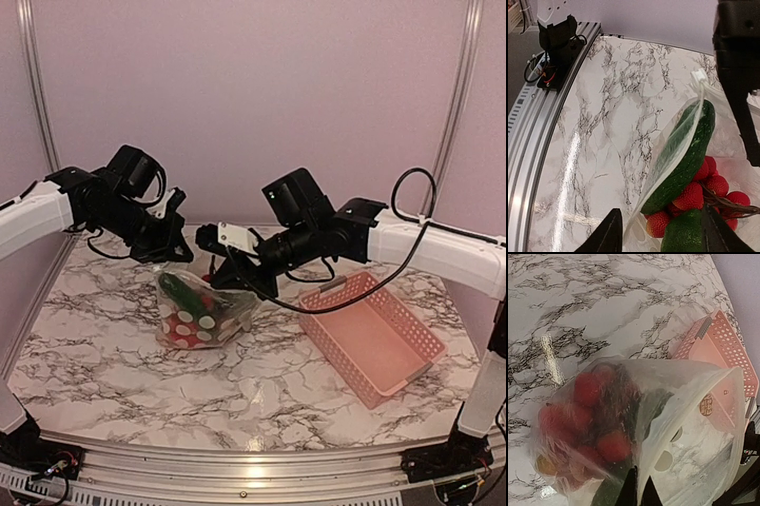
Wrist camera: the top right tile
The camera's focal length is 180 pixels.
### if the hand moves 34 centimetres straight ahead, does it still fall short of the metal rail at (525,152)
no

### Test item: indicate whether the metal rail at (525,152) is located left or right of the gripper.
left

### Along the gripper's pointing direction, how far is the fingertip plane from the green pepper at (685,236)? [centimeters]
2.9 centimetres

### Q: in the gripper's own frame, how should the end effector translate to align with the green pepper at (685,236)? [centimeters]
right by 2.7 centimetres and down by 8.2 centimetres

